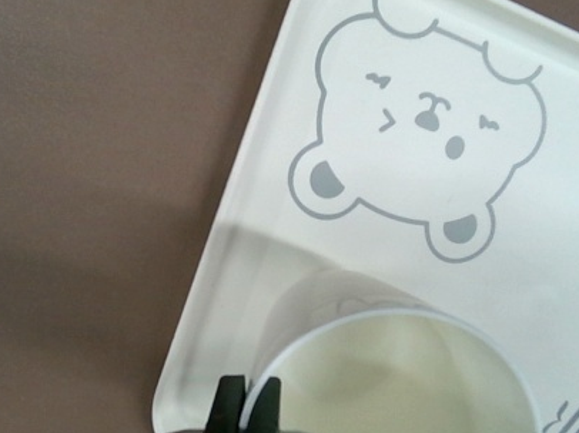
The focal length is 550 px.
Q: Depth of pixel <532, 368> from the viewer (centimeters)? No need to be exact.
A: Maybe 25 centimeters.
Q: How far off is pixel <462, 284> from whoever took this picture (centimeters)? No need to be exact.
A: The camera is 24 centimeters from pixel <462, 284>.
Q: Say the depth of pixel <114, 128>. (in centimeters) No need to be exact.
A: About 21 centimeters from the camera.
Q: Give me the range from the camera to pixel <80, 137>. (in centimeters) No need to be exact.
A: Approximately 21 centimeters.
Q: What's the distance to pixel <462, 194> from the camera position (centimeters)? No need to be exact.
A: About 23 centimeters.
